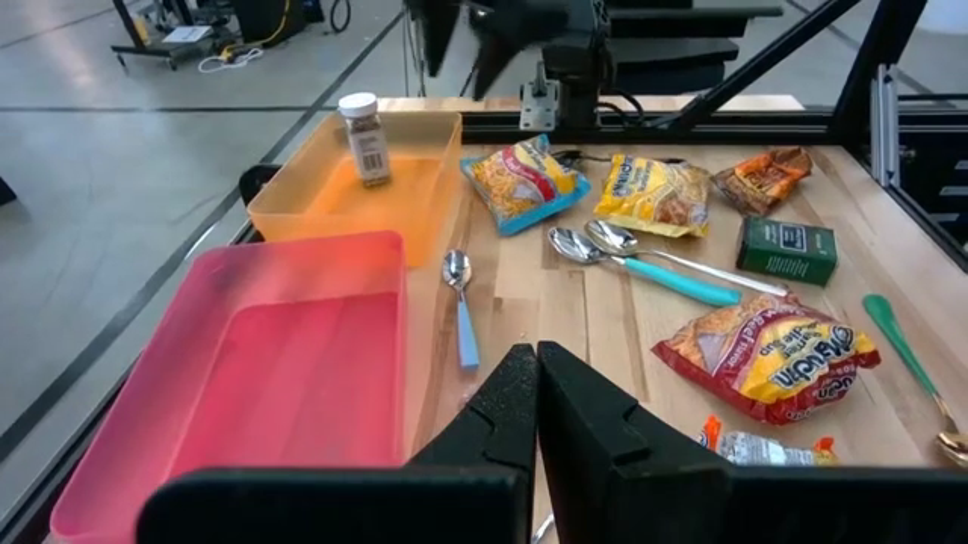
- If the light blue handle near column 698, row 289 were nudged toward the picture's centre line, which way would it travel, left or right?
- left
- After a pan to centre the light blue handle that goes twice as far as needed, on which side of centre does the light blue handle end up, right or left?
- left
